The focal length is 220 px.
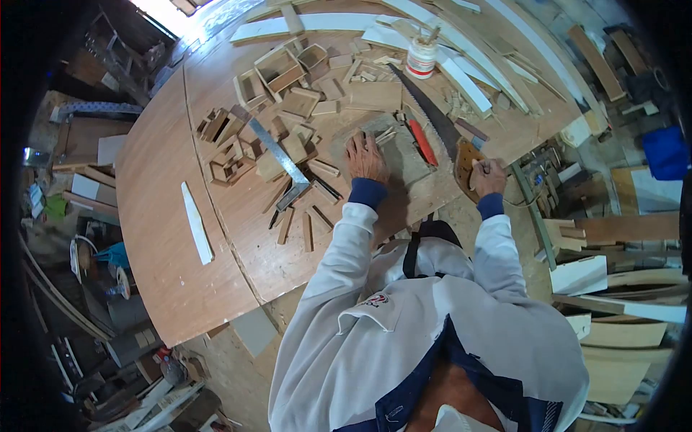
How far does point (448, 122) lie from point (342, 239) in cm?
41.8

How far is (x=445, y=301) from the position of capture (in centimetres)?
26.6

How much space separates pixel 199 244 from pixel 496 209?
33.47 inches

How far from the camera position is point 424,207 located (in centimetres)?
53.5

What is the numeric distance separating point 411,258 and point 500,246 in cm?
18.6

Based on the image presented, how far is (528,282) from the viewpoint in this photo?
125.4 centimetres

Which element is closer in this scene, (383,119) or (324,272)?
(324,272)

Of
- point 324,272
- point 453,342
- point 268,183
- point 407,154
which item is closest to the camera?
point 453,342

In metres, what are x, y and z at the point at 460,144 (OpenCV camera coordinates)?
(0.258, -0.201, 0.494)

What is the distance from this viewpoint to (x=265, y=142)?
0.528 metres

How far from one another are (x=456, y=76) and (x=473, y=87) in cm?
5.7

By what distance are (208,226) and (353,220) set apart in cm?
50.9

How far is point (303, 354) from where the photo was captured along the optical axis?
0.783ft

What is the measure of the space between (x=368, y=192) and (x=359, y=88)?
1.057ft

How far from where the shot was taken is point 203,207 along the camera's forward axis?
601mm

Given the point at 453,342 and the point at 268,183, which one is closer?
the point at 453,342

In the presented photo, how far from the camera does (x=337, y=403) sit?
163 mm

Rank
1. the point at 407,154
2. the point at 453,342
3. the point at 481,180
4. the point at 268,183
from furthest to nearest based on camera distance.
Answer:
the point at 268,183
the point at 407,154
the point at 481,180
the point at 453,342

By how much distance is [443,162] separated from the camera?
0.530 m

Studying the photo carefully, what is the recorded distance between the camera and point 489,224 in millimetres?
397

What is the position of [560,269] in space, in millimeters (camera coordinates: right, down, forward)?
(1535, 352, 1120)

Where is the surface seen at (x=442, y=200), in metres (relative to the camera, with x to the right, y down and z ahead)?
(0.213, -0.058, 0.530)

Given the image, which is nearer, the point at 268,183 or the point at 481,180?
the point at 481,180
